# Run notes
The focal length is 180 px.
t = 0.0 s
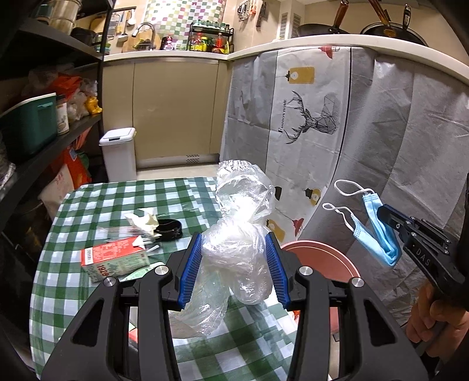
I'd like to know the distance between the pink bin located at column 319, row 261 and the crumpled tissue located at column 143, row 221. They're about 43.5cm apart.
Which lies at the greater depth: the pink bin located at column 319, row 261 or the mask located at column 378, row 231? the pink bin
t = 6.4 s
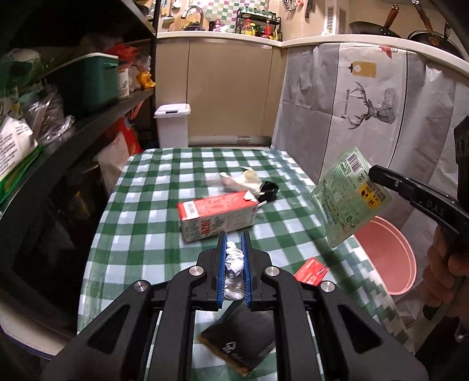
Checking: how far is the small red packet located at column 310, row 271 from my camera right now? I'd estimate 20.5cm.
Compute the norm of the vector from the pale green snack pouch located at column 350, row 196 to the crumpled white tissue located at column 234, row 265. ~18.2cm
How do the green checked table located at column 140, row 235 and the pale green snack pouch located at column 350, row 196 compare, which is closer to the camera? The pale green snack pouch.
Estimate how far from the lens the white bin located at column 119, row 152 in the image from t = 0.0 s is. I'd say 79.6cm.
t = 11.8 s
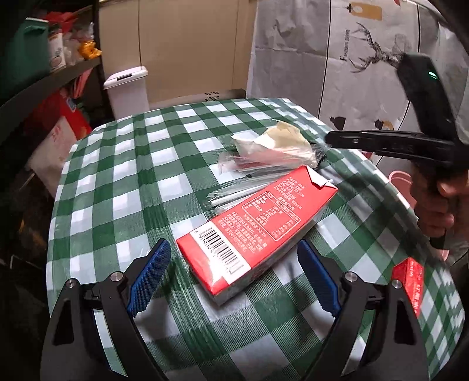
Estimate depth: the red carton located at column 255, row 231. The camera is 9.8cm from the red carton located at column 255, row 231.
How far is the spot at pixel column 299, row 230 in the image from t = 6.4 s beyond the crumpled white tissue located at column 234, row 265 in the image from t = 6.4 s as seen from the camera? About 20.2cm further away.
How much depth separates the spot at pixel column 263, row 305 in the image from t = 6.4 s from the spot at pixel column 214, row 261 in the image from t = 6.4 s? The spot at pixel column 214, row 261 in the image from t = 6.4 s is farther by 2.5cm.
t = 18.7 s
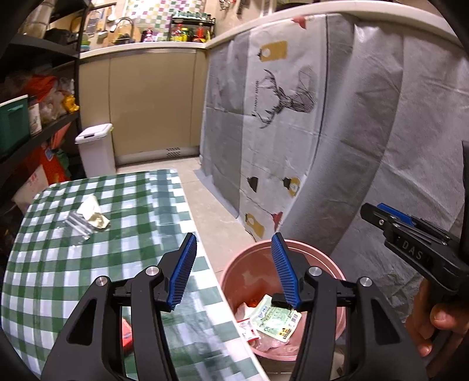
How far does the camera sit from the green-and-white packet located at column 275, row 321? Looks like 35.3cm.
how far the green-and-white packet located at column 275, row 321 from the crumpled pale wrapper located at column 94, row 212 Straight line: 47.2cm.
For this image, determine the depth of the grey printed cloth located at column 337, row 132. It's about 28.2cm away.
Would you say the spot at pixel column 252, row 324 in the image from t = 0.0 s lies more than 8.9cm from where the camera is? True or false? true
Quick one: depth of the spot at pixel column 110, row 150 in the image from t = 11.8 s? 21.6cm or so.
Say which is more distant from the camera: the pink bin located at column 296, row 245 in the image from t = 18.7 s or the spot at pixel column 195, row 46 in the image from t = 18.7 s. The spot at pixel column 195, row 46 in the image from t = 18.7 s is the farther one.
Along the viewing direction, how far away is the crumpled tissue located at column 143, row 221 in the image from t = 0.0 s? 30.3cm from the camera.
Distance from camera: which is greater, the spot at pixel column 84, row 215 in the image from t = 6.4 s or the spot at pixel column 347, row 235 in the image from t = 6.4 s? I'd go with the spot at pixel column 84, row 215 in the image from t = 6.4 s.
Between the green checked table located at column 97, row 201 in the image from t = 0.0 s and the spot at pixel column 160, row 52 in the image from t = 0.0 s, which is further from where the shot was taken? It's the spot at pixel column 160, row 52 in the image from t = 0.0 s.
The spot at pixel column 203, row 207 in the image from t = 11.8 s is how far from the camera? Its depth is about 16.4cm.
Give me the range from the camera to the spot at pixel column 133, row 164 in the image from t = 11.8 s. Close to 19.8cm.
